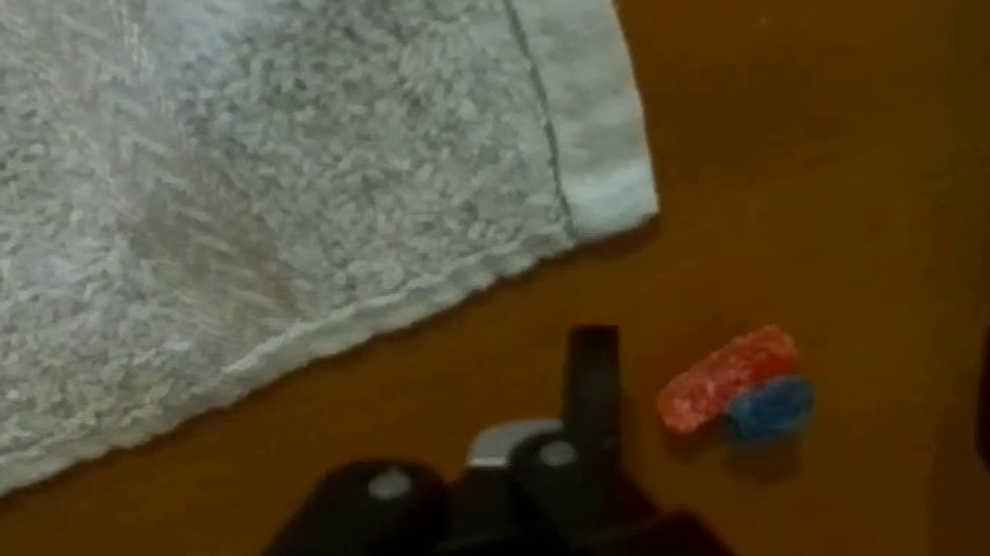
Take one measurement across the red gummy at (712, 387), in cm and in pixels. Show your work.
Physical size ≈ 2.6 cm
Edge pixels: (662, 418), (790, 340)
Size in the image = √((790 − 662)² + (418 − 340)²) = 150 px
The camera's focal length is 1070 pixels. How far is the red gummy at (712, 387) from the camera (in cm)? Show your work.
Distance from the camera = focal length × physical size ÷ size in the image = 1070 × 2.6 ÷ 150 = 18.5 cm
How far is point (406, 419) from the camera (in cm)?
18.3
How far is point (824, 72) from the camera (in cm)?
17.2
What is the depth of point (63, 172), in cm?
15.5
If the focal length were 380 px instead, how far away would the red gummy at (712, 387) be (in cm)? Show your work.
Distance from the camera = focal length × physical size ÷ size in the image = 380 × 2.6 ÷ 150 = 6.6 cm
